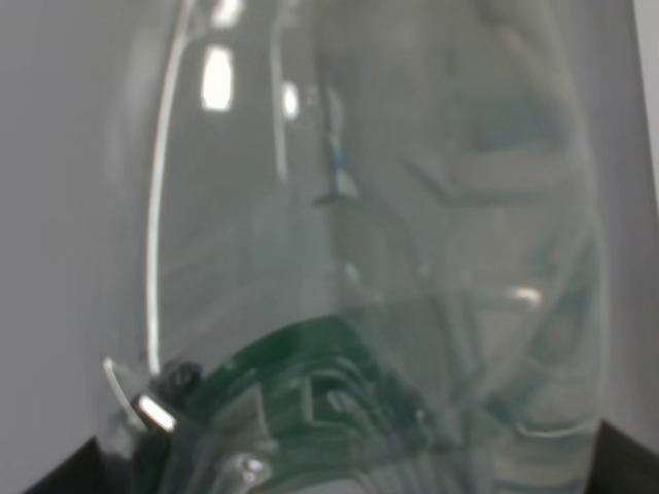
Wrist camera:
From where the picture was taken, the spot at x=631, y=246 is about 29.3 centimeters away.
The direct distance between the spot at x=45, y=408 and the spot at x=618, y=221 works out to 28.2 centimeters.
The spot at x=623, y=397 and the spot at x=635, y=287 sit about 6.5 centimeters from each other.
